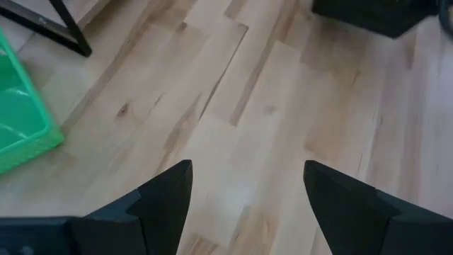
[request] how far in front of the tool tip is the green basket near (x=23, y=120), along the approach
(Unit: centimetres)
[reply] 14.8 cm
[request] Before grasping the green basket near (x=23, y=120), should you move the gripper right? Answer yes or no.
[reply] No
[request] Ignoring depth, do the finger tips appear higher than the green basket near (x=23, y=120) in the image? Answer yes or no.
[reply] No
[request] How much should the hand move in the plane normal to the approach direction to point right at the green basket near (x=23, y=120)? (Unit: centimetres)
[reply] 24.4 cm left, 2.2 cm down
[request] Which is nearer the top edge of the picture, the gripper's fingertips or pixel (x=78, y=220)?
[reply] The gripper's fingertips
